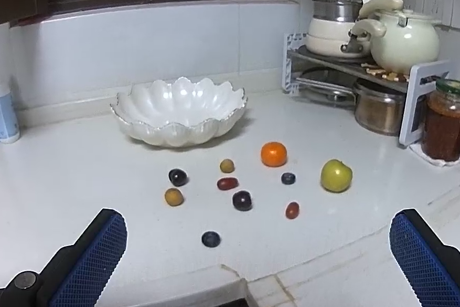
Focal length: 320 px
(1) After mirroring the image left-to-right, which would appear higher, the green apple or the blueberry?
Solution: the green apple
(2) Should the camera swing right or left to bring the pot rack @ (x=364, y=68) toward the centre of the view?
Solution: right
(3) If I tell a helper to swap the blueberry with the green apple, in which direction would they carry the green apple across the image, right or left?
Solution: left
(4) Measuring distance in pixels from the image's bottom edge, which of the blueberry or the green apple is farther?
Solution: the green apple
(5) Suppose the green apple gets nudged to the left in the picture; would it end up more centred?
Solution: yes
